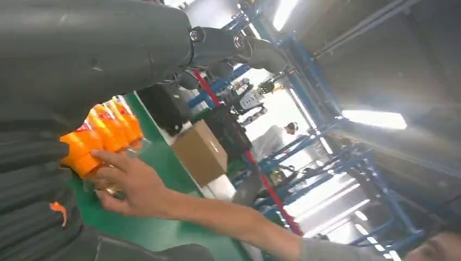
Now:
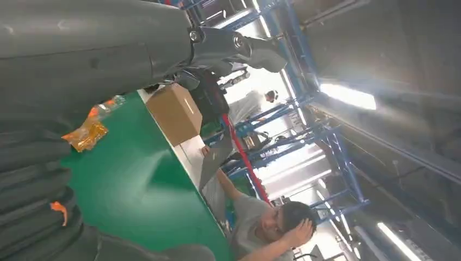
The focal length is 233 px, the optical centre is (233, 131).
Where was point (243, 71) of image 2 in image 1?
[260, 107]
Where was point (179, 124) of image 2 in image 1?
[205, 164]
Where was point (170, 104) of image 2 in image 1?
[195, 144]
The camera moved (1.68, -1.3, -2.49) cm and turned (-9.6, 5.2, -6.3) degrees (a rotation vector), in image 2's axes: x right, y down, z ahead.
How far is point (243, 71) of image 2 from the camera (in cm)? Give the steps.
Same point in image 1: (260, 107)
Lens distortion: small
With the camera's turn undone = (260, 107) rotated by (9.6, -5.2, 6.3) degrees = (244, 69)
Disparity in y = 69 - 71 = -2 px, too small to triangulate
Depth by eye: about 320.0 cm
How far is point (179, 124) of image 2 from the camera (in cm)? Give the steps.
Same point in image 1: (205, 164)
Lens distortion: small
With the camera's turn undone = (205, 164) rotated by (9.6, -5.2, 6.3) degrees = (182, 121)
Disparity in x = 182 - 179 = 3 px, too small to triangulate
Depth by eye: about 87.9 cm
